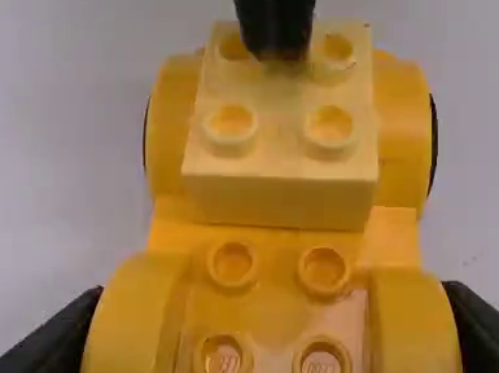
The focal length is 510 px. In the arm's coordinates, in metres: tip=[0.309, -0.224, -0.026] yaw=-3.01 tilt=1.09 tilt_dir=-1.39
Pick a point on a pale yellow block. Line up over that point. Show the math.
Pale yellow block: at (281, 165)
Spot straight below the gripper: (274, 312)
Gap right in the picture ≈ 0.003 m
Gap up in the picture ≈ 0.017 m
Picture right, in the arm's axes = (cos(yaw), sin(yaw)) = (cos(-3.01), sin(-3.01)) = (-0.991, -0.131)
Picture up, in the arm's axes = (-sin(yaw), cos(yaw)) = (0.131, -0.991)
Move = gap right · picture right + gap up · picture up = 0.003 · (-0.991, -0.131) + 0.017 · (0.131, -0.991) = (-0.001, -0.017) m
Target = tip + move = (0.309, -0.224) + (-0.001, -0.017) = (0.308, -0.241) m
Distance to move = √((-0.001)² + (-0.017)²) = 0.017 m
Lined up to begin with (within 0.02 m)? 0.017 < 0.02, so yes
